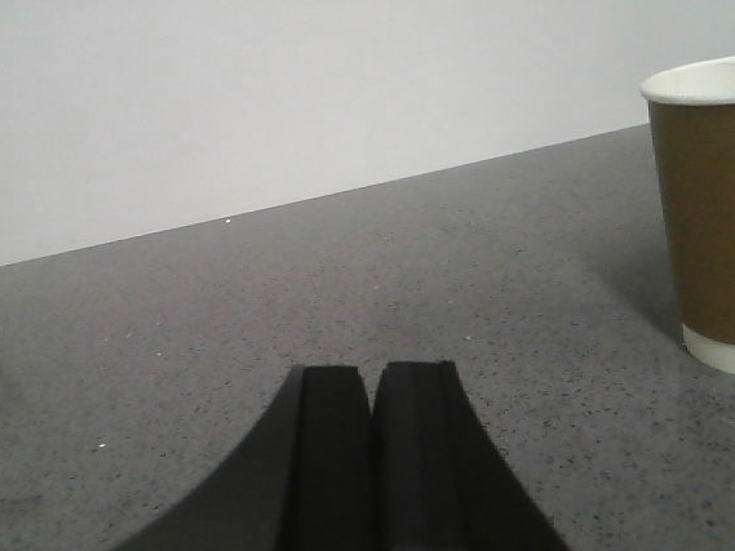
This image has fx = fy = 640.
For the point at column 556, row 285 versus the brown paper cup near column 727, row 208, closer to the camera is the brown paper cup near column 727, row 208.
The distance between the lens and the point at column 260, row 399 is thirty-five centimetres.
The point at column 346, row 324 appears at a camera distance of forty-one centimetres.
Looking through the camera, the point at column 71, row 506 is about thirty centimetres away.
